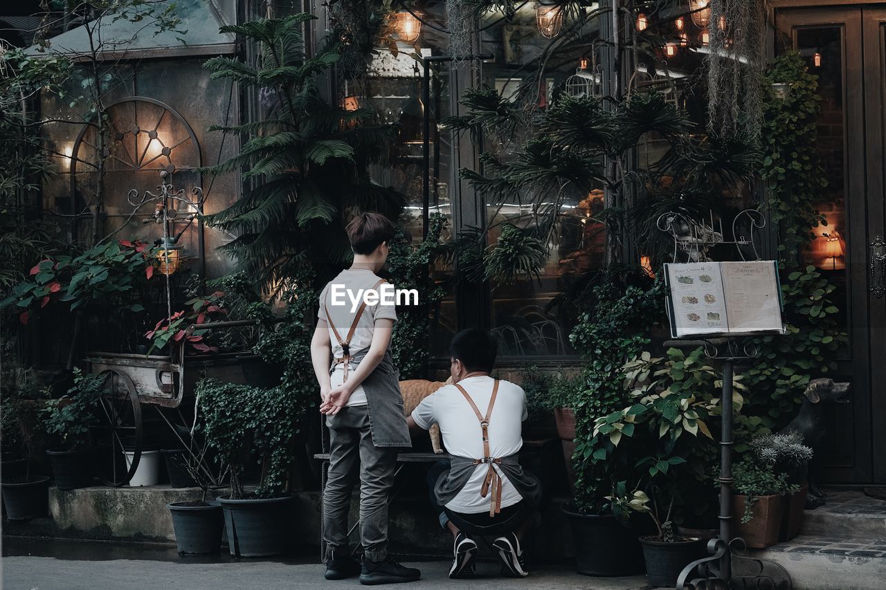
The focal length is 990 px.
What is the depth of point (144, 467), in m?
7.879
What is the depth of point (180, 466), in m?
7.609
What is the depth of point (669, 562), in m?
5.652
